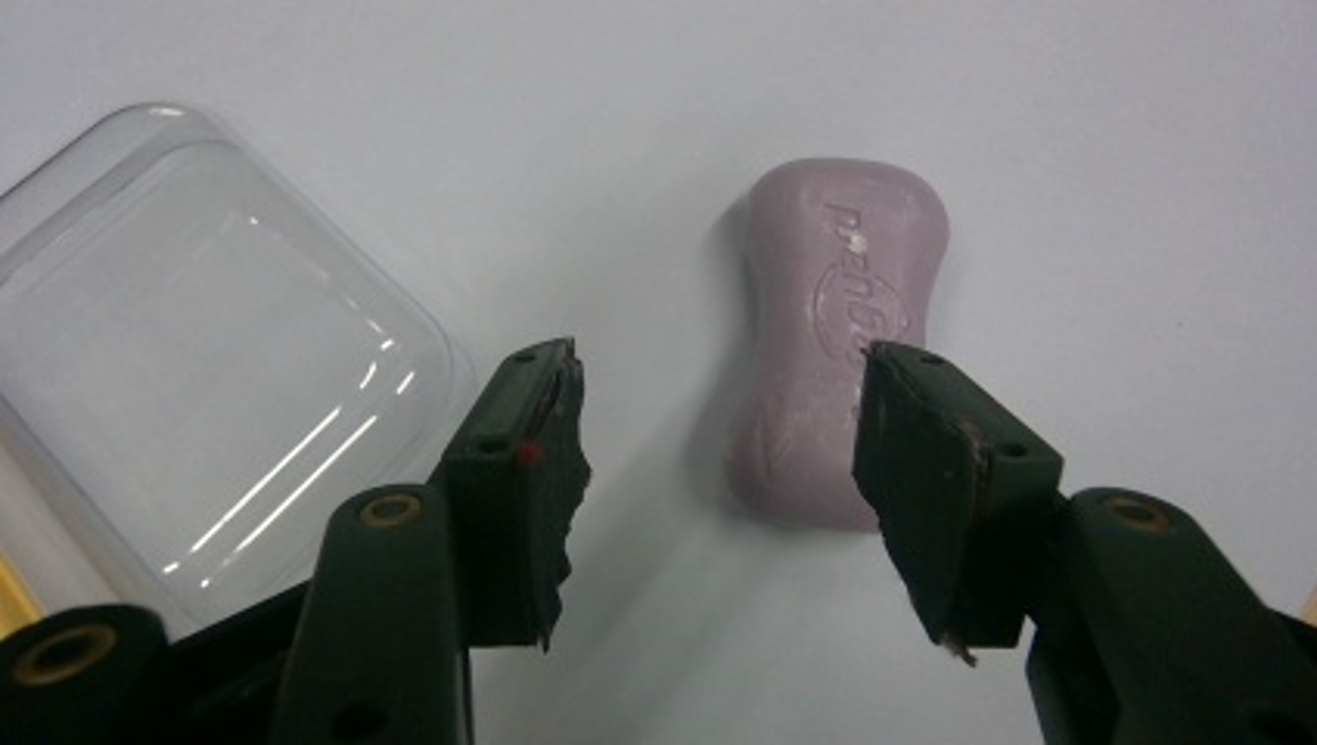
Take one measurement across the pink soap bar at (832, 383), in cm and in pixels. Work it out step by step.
Actual span: about 8.8 cm
Edges: (822, 526), (850, 160)
Apparent span = sqrt((850 - 822)^2 + (526 - 160)^2) = 367 px
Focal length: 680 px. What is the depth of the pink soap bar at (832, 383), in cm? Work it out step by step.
Depth = focal length * actual span / apparent span = 680 * 8.8 / 367 = 16.3 cm
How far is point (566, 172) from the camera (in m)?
0.20
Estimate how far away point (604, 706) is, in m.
0.16
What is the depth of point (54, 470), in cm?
17.7
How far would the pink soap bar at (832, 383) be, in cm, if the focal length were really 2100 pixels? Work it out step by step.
Depth = focal length * actual span / apparent span = 2100 * 8.8 / 367 = 50.4 cm
